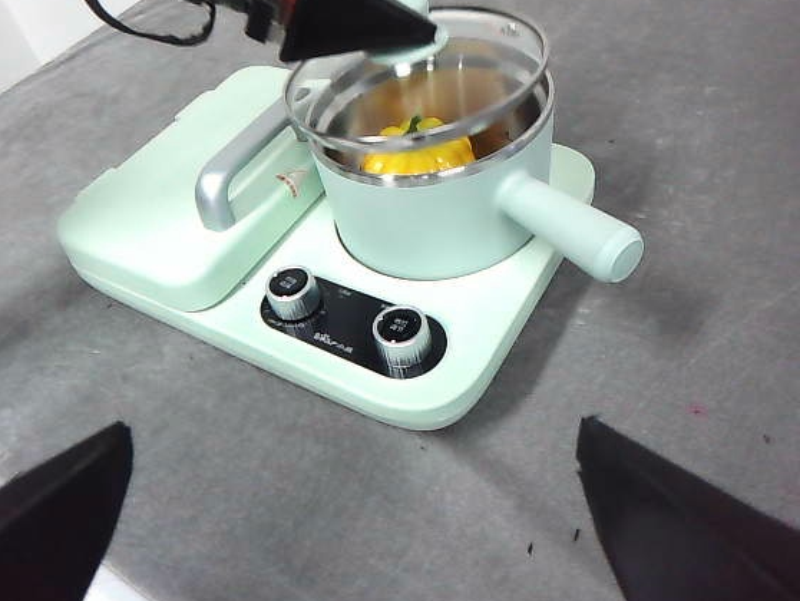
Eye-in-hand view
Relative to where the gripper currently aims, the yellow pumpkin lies six centimetres right and one centimetre up.
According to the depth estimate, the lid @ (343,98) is forty-four centimetres from the camera.
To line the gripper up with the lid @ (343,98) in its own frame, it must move three centimetres up.
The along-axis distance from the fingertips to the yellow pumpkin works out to twenty-seven centimetres.
